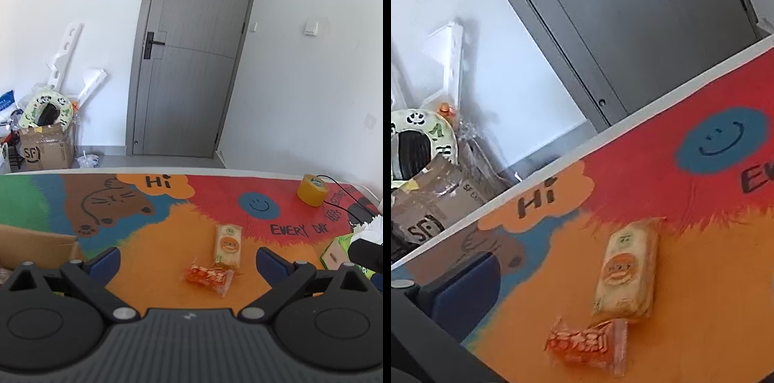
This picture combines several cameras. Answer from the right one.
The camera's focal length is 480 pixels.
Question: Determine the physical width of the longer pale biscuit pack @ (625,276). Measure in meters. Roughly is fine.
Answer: 0.04 m.

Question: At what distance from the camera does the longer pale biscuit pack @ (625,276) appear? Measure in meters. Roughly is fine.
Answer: 0.33 m.

